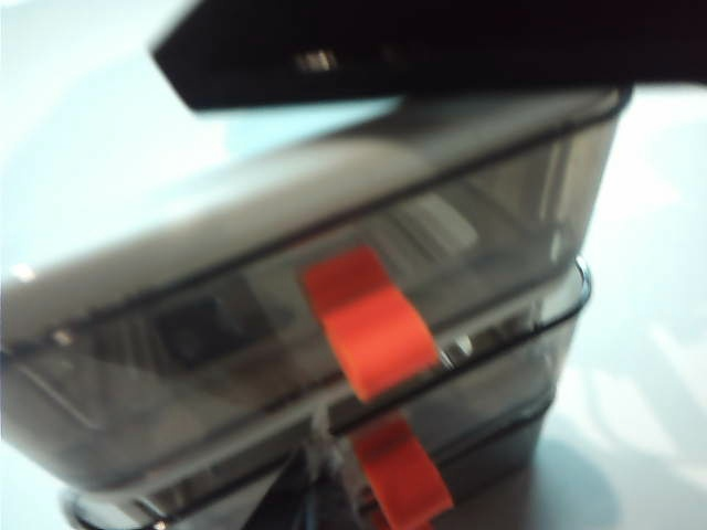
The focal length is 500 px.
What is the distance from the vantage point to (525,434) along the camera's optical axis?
176 millimetres

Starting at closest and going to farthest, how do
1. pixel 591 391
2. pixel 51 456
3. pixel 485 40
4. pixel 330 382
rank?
1. pixel 485 40
2. pixel 51 456
3. pixel 330 382
4. pixel 591 391

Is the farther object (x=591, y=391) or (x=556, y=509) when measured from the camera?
(x=591, y=391)

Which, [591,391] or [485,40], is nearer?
[485,40]

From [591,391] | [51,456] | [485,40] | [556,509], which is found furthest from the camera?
[591,391]

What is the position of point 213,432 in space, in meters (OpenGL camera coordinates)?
(-0.030, -0.033, -0.101)

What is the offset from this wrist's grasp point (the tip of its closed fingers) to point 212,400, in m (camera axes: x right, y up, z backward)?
(-0.019, 0.012, -0.001)

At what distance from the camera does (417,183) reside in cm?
8.5

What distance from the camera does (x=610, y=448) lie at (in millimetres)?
195

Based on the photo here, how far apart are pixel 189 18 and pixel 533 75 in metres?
0.048

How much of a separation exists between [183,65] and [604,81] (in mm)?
58

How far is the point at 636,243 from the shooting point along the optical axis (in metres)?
0.270

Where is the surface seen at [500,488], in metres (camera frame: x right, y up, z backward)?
(0.052, -0.084, -0.190)

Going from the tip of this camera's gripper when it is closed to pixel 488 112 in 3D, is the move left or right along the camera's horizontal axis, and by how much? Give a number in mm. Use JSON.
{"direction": "right", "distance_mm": 31}

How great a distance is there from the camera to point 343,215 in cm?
8.2

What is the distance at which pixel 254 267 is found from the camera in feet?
0.268

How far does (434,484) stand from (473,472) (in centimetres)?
6.5

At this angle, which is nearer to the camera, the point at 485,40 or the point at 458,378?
the point at 485,40

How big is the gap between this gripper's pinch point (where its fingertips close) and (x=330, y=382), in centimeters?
1.8

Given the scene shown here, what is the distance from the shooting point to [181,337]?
0.084 m

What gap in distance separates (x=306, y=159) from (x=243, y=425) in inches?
2.27

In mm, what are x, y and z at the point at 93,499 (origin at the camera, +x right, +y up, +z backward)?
(-52, -45, -96)

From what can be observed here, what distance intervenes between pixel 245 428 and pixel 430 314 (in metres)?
0.045

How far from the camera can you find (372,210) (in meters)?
0.084

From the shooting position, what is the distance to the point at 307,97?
7.4 centimetres

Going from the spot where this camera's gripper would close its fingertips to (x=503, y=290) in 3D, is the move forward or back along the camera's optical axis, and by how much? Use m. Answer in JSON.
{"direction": "forward", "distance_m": 0.021}

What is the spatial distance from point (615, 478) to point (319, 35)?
0.624 ft
